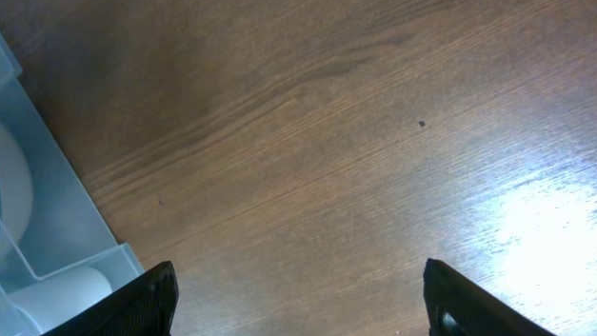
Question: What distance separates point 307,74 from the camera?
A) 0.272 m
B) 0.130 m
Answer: A

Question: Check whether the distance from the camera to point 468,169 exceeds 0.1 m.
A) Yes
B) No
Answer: A

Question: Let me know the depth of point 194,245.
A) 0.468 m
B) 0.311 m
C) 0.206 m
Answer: B

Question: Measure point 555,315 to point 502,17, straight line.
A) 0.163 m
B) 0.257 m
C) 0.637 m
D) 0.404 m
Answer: B

